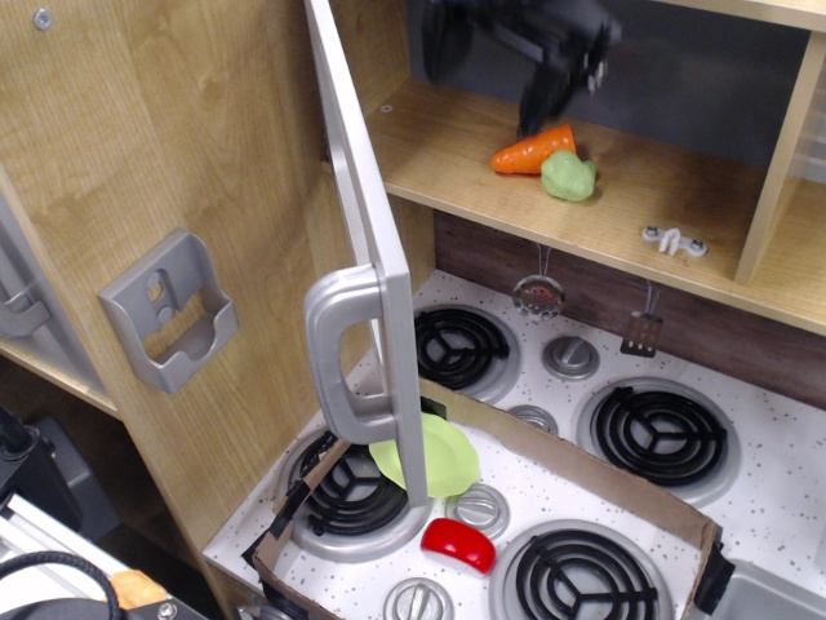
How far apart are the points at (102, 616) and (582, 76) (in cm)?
28.8
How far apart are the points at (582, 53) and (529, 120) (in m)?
0.040
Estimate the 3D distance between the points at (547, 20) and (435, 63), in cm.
7.2
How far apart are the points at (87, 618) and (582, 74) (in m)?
0.293
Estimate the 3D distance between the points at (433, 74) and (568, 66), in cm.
8.1
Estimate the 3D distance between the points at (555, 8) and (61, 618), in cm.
30.8
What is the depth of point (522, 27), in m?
0.357
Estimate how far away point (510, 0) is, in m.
0.337
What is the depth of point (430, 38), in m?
0.380
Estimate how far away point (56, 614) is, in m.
0.279
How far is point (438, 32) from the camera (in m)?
0.374
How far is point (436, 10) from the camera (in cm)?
36.6
